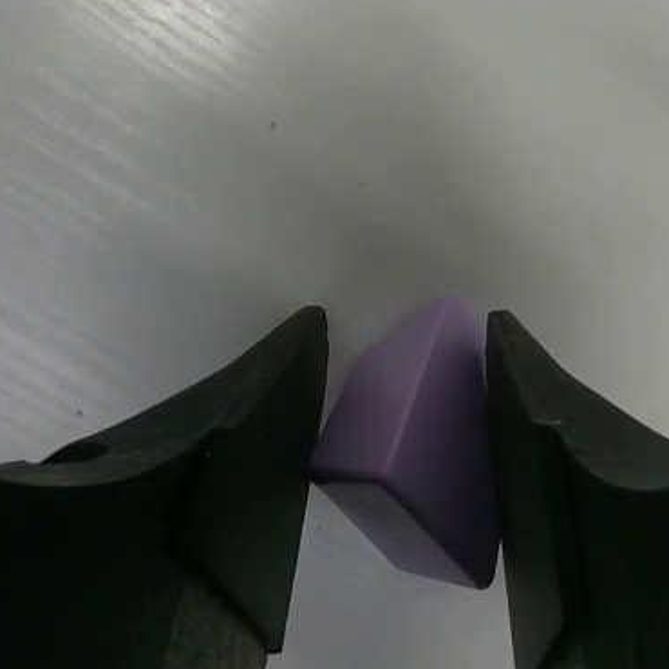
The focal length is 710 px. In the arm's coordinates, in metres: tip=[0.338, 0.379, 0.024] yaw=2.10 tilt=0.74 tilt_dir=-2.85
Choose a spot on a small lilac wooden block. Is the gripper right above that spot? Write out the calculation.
Small lilac wooden block: at (402, 465)
Where the gripper would land: (404, 326)
Offset right in the picture ≈ -0.005 m
Offset up in the picture ≈ -0.015 m
Picture right, in the arm's axes = (cos(yaw), sin(yaw)) = (cos(2.10), sin(2.10)) = (-0.505, 0.863)
Picture up, in the arm's axes = (-sin(yaw), cos(yaw)) = (-0.863, -0.505)
Move = offset right * picture right + offset up * picture up = -0.005 * (-0.505, 0.863) + (-0.015) * (-0.863, -0.505) = (0.015, 0.003) m
Goal = tip + move = (0.338, 0.379) + (0.015, 0.003) = (0.353, 0.382) m
Distance to move = sqrt(0.015^2 + 0.003^2) = 0.015 m
Lined up (within 0.02 m)? 0.015 < 0.02, so yes
